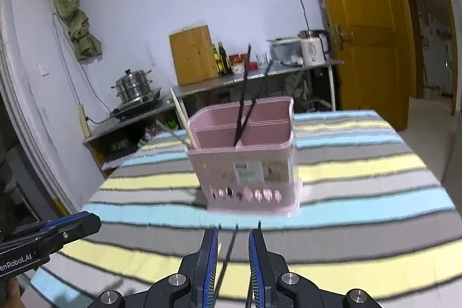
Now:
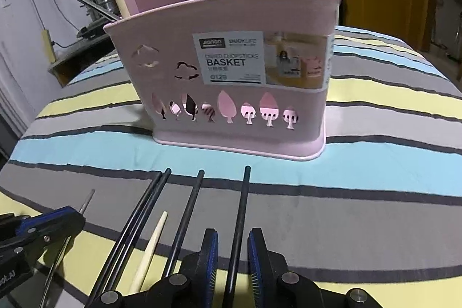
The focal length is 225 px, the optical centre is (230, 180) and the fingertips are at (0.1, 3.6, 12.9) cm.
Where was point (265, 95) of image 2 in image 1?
[265, 187]
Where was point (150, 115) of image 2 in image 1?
[206, 197]
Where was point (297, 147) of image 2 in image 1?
[283, 210]
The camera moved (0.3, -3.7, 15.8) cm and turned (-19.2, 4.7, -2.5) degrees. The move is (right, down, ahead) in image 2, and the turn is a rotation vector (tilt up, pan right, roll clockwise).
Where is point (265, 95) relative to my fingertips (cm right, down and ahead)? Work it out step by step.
Same point in image 1: (265, 187)
Lens distortion: too large to triangulate
Estimated depth ≈ 12.3 cm
Right of the camera ≈ 2.0 cm
Down from the camera ≈ -5.0 cm
From the fingertips = (right, down, depth) - fingertips = (2.0, -5.0, 12.3) - (0.1, 3.6, 12.9) = (1.9, -8.6, -0.6) cm
Would the fingertips close on that exact spot? no
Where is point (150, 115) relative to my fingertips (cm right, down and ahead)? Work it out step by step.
Same point in image 1: (206, 197)
Lens distortion: too large to triangulate
Estimated depth ≈ 16.9 cm
Right of the camera ≈ -6.5 cm
Down from the camera ≈ -5.3 cm
From the fingertips = (right, down, depth) - fingertips = (-6.5, -5.3, 16.9) - (0.1, 3.6, 12.9) = (-6.6, -8.9, 4.0) cm
Would the fingertips close on that exact spot? no
